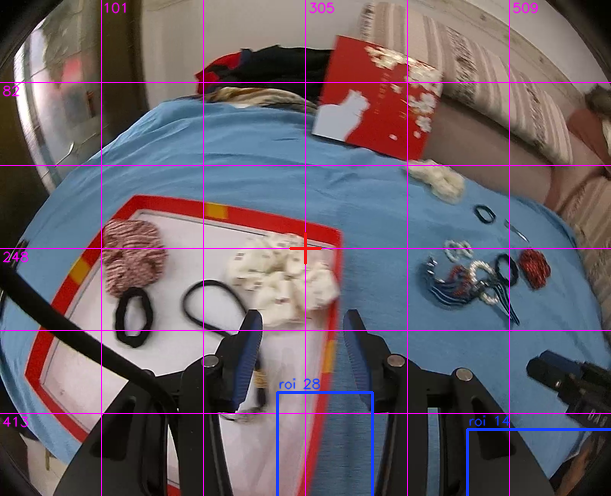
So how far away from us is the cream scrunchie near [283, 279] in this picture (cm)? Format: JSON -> {"result_cm": 17.9}
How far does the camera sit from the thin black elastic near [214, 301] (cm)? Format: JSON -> {"result_cm": 18.7}
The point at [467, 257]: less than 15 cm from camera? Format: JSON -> {"result": false}
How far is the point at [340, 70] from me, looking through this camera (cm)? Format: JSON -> {"result_cm": 34.3}
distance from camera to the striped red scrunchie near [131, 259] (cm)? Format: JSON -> {"result_cm": 16.7}
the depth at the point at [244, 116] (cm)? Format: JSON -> {"result_cm": 43.7}
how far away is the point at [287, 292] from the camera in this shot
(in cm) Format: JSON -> {"result_cm": 16.6}
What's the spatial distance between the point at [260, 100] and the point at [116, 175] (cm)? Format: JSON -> {"result_cm": 37.9}
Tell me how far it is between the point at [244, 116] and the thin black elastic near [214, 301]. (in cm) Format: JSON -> {"result_cm": 42.6}
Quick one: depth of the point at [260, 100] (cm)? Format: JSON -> {"result_cm": 48.6}
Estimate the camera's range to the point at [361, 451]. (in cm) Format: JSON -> {"result_cm": 12.7}
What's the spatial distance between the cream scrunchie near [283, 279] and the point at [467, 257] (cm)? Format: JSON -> {"result_cm": 26.3}
